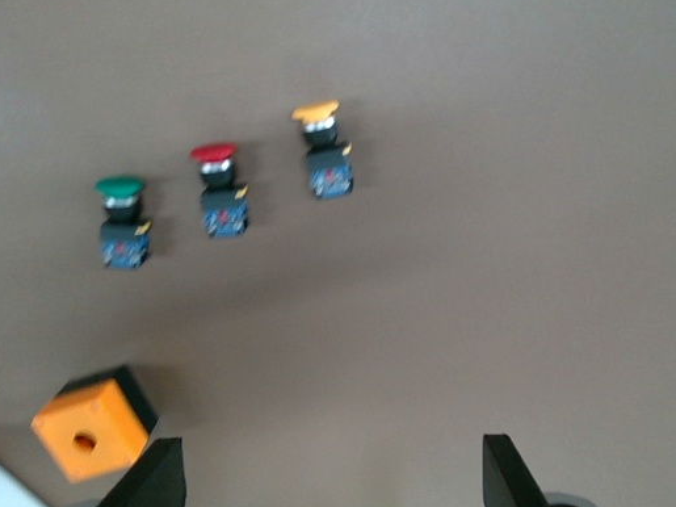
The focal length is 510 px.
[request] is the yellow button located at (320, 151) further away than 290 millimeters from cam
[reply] Yep
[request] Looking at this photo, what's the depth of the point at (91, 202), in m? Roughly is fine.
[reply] 0.48 meters
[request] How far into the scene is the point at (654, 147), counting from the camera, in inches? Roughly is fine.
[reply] 18 inches
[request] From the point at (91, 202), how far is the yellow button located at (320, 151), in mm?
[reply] 221 millimeters
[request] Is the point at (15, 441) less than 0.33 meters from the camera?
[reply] Nope
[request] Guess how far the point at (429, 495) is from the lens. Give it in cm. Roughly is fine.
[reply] 60 centimeters
